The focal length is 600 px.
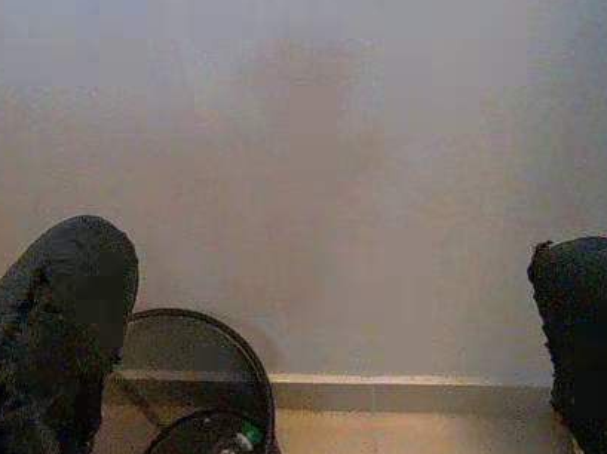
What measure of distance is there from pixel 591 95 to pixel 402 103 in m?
0.115

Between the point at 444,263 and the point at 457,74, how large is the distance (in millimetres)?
202

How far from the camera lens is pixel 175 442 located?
0.794 m

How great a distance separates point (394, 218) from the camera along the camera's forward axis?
487mm

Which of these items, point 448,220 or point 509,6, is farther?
point 448,220

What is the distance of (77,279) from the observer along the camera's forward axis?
8.1cm

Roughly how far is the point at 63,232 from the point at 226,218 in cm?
41.6

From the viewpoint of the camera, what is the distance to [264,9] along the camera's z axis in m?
0.343

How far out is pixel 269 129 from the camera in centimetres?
42.3

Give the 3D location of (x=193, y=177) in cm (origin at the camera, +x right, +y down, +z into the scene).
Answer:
(-8.6, -3.9, 46.8)

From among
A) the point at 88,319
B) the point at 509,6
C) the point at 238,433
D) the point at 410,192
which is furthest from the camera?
the point at 238,433

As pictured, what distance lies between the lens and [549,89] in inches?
14.61

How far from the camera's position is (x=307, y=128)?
1.373 ft

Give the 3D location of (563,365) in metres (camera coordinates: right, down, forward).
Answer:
(0.040, 0.022, 0.095)

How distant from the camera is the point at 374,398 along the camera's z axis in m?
0.767

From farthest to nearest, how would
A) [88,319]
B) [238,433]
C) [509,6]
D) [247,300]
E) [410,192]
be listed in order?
[238,433] > [247,300] > [410,192] > [509,6] > [88,319]

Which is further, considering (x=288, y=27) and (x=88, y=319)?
(x=288, y=27)

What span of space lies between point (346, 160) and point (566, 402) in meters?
0.354

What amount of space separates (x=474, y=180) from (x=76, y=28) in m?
0.292

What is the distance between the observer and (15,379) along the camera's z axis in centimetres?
6.4

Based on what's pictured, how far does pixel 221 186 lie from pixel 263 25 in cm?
15.4

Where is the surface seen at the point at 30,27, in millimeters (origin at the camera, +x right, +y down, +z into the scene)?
(-171, -125, 364)

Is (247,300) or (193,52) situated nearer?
(193,52)
